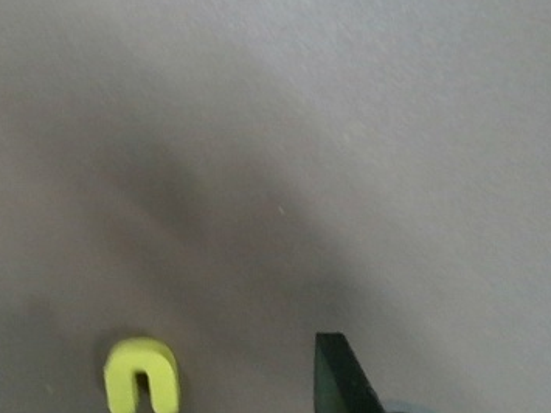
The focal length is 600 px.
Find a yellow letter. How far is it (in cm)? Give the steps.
Location: (134, 356)
Opposite edges: (106, 381), (177, 378)
Size in the image = sqrt((177 - 106)**2 + (381 - 378)**2) = 71 px
Physical size ~ 2.4 cm
Depth = focal length * physical size / size in the image = 600 * 2.4 / 71 = 20.3 cm
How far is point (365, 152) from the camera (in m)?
0.19
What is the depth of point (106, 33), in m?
0.19
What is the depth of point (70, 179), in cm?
19.7
